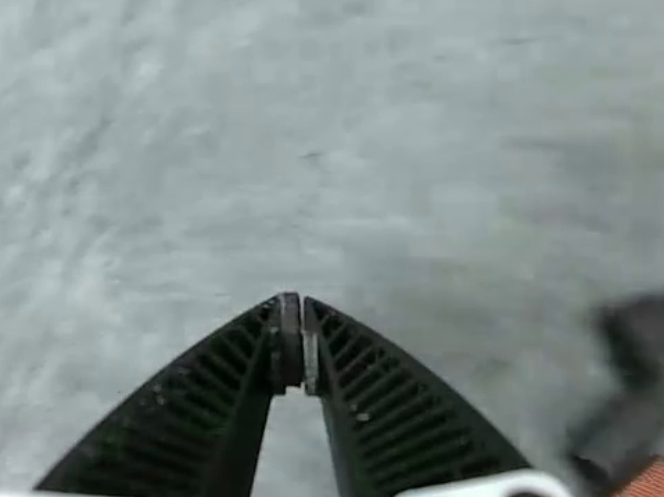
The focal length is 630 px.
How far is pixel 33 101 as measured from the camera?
0.168 metres

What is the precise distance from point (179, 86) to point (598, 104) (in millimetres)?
121

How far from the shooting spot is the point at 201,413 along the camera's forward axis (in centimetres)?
9.6

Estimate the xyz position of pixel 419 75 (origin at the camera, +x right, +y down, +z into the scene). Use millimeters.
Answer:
(25, -50, 180)

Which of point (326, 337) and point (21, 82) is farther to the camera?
point (21, 82)

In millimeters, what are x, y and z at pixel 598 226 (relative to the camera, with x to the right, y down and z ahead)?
(78, -7, 185)

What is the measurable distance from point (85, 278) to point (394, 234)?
0.085 metres

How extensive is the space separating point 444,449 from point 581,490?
11.2cm

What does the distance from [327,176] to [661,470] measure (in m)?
0.116

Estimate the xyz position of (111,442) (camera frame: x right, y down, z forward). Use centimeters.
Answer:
(-3.1, 2.7, 8.9)

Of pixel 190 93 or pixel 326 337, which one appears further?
pixel 190 93

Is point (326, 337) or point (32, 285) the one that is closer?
point (326, 337)

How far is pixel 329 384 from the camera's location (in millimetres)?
105

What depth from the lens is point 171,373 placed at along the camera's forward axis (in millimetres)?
104

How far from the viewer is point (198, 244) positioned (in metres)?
0.173

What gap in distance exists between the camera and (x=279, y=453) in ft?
0.570

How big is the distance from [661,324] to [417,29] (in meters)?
0.105

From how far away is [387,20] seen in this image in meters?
0.179

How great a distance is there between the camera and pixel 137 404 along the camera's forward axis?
97mm

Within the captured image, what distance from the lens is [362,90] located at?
17.8 centimetres
